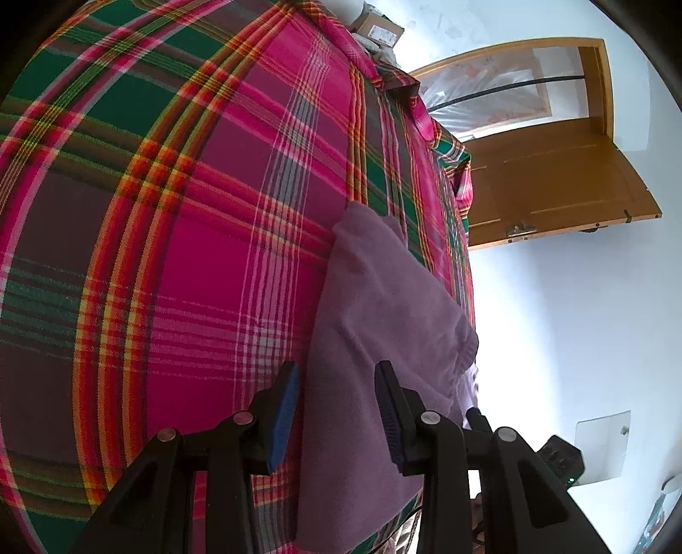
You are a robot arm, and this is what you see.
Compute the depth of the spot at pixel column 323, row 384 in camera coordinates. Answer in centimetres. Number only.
13

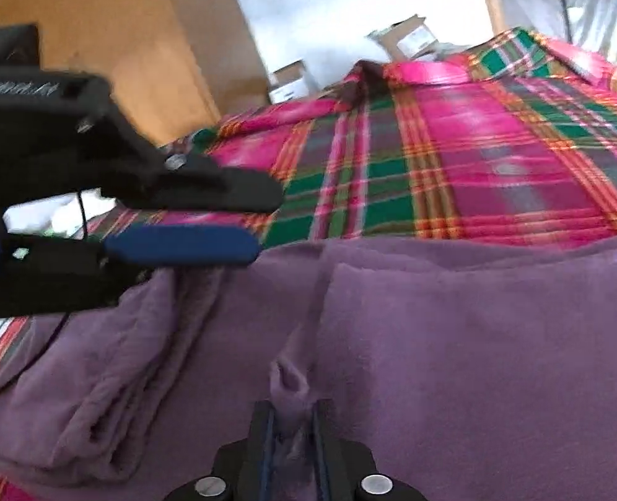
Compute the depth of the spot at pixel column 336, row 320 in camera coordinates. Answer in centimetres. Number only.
14

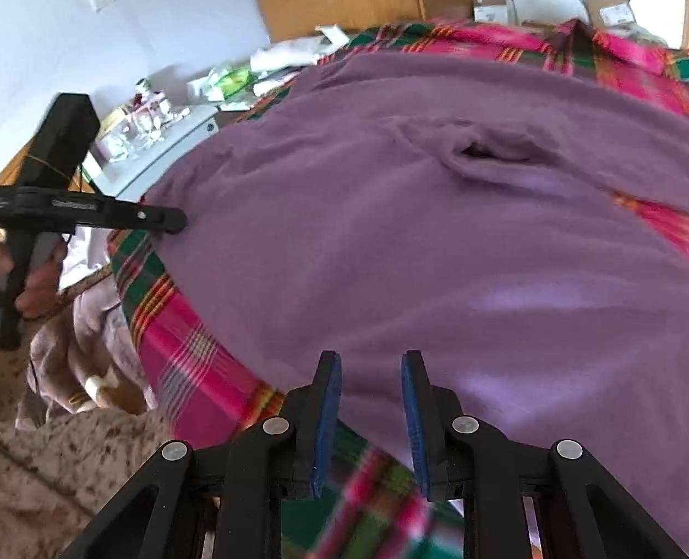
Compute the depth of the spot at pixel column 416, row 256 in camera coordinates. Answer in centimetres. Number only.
18

